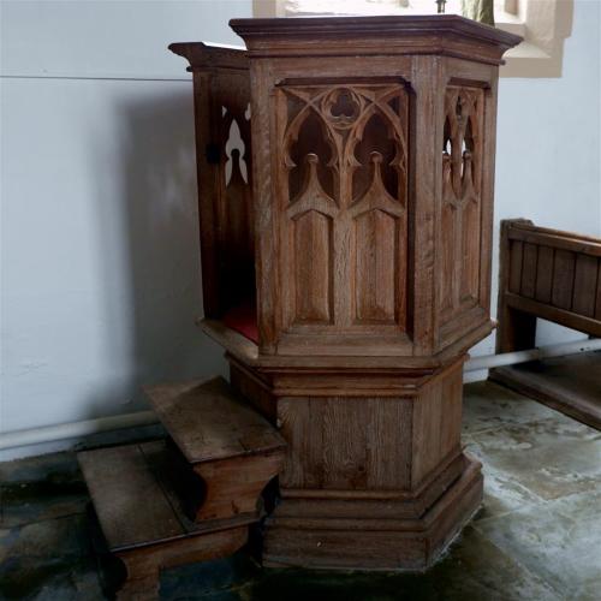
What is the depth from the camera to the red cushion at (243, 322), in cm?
255.5
